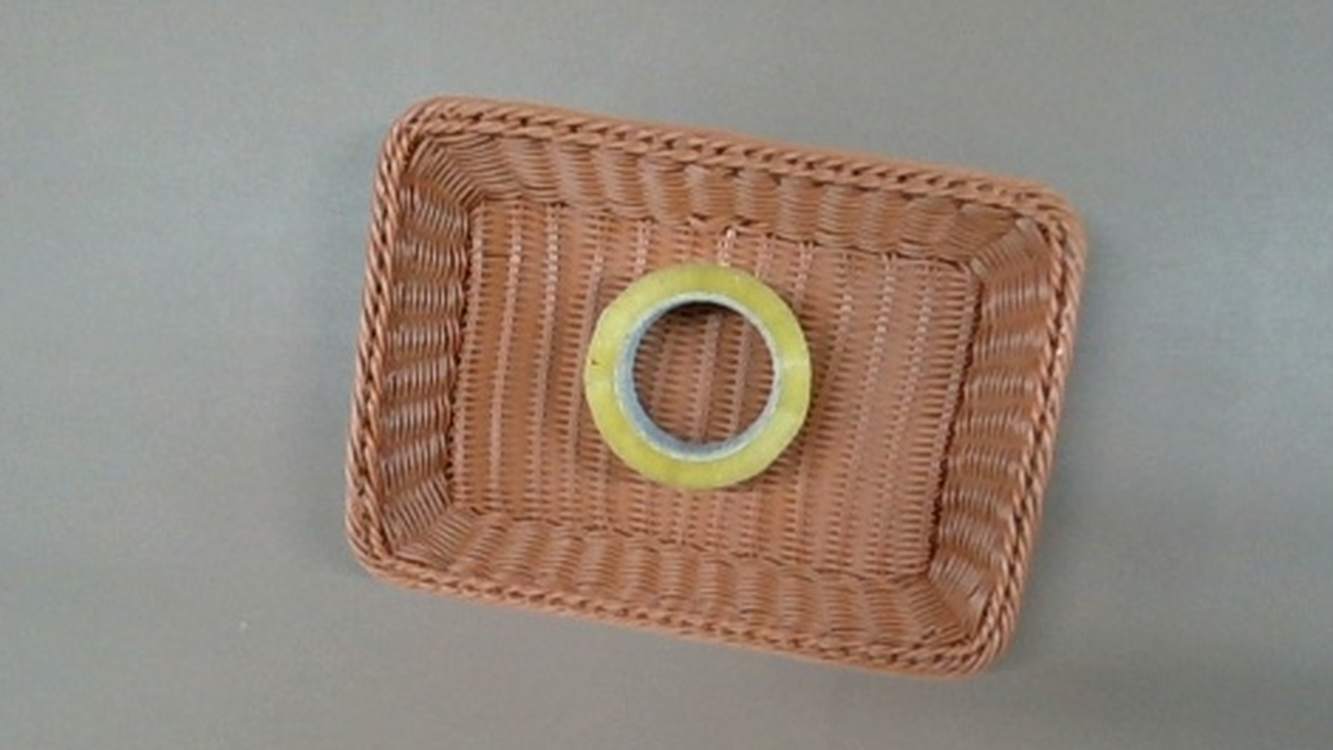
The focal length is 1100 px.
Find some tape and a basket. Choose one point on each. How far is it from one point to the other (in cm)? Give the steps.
Tape: pixel (643, 445), depth ~ 55.9 cm
Basket: pixel (875, 550), depth ~ 59.8 cm
Difference across the image ~ 13.7 cm
Depth difference = 59.8 - 55.9 = 3.9 cm
Straight-line distance = sqrt(difference across the image**2 + depth difference**2) = sqrt(13.7**2 + 3.9**2) = 14.2 cm
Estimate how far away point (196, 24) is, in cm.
58.5
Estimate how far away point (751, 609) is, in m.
0.565
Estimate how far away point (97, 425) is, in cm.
62.3
